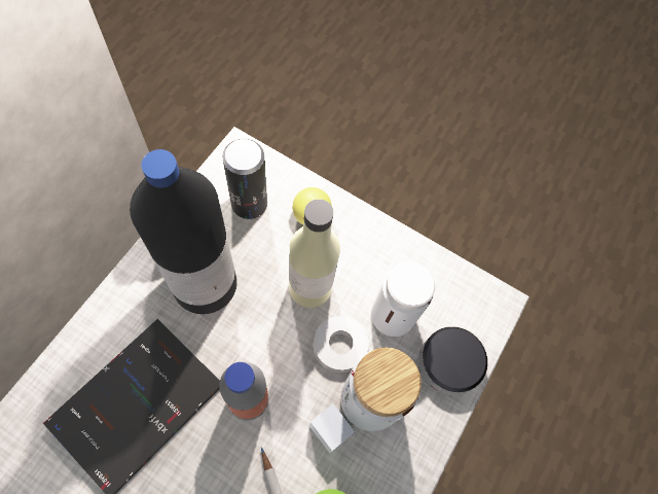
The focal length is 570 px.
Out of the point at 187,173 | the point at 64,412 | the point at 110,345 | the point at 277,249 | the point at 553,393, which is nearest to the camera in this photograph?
the point at 187,173

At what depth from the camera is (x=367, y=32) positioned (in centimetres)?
219.7

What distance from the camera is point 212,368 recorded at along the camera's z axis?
2.444 ft

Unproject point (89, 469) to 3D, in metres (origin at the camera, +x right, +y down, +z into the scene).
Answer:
(-0.282, 0.263, 0.678)

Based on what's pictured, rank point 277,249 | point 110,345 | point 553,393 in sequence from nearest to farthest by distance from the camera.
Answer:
point 110,345, point 277,249, point 553,393

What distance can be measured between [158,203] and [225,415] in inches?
12.57

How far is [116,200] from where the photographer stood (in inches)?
47.80

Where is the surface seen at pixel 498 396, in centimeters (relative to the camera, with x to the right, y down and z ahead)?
(49.5, 43.8, 168.0)

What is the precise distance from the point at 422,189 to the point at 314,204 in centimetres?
139.6

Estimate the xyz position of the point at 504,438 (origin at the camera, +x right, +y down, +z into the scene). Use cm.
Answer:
(49.9, 54.5, 163.4)

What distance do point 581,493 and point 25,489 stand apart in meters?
1.452

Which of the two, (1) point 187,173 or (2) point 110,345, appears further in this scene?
(2) point 110,345

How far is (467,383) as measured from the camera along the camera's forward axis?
72.5 cm

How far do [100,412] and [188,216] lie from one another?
0.316 metres

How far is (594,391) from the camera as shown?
1.705m

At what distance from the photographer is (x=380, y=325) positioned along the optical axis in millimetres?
754

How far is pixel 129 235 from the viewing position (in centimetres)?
134.3

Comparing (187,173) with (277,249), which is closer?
(187,173)

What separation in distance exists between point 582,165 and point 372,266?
1.497m

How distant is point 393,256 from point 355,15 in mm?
1670

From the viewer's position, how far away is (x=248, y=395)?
23.97 inches

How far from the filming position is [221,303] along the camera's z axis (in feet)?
2.490
